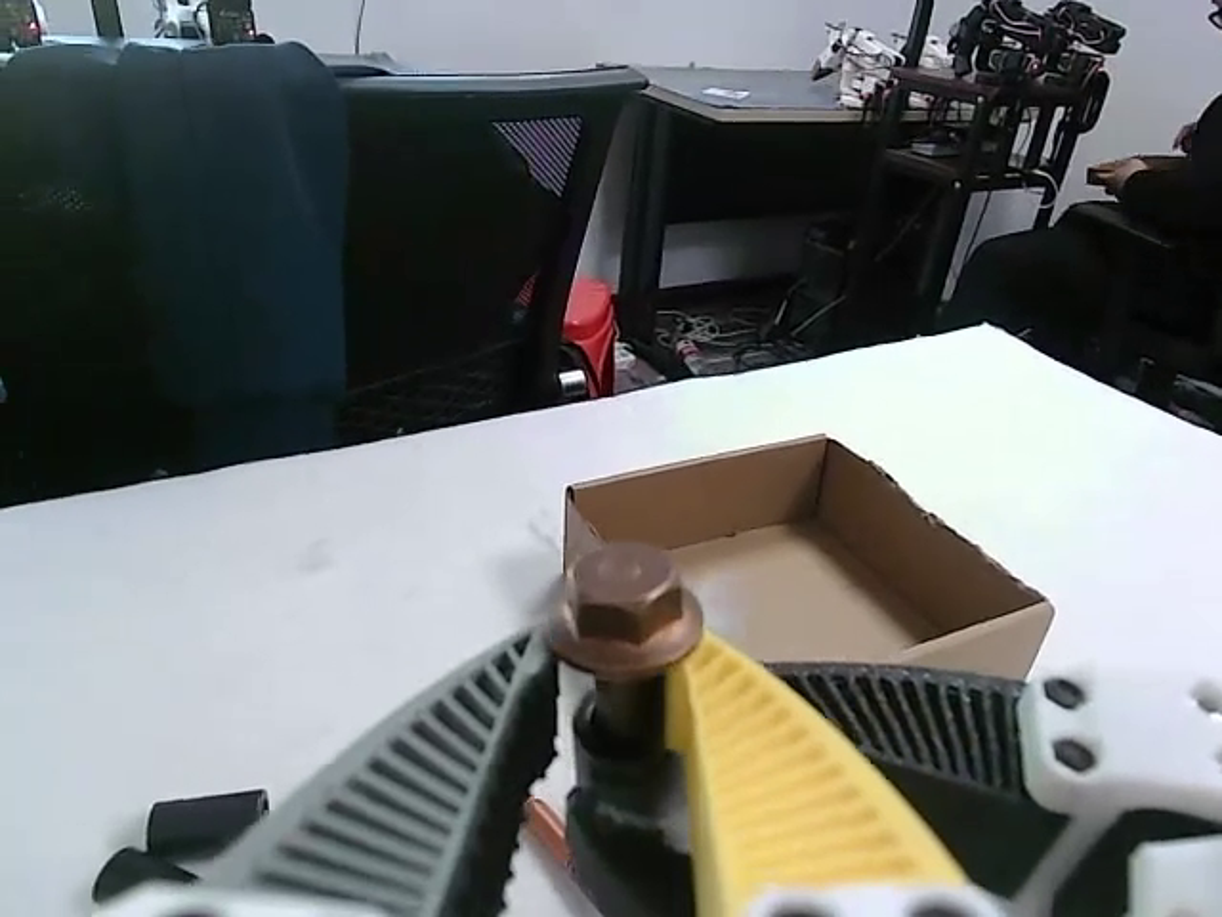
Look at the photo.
Input: The cardboard box at (812, 562) is how far from the camera?
(A) 0.423 m
(B) 0.228 m
Output: (A)
Input: how wide would u say the copper bolt at (631, 619) is
(A) 0.033 m
(B) 0.019 m
Output: (B)
